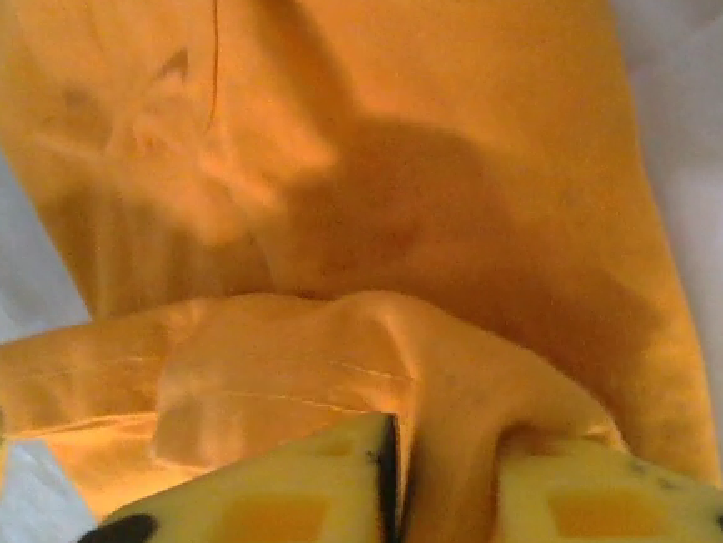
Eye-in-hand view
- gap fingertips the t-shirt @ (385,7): 7.5 centimeters.
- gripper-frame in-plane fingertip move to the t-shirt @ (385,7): 0.9 centimeters to the left, 5.2 centimeters up.
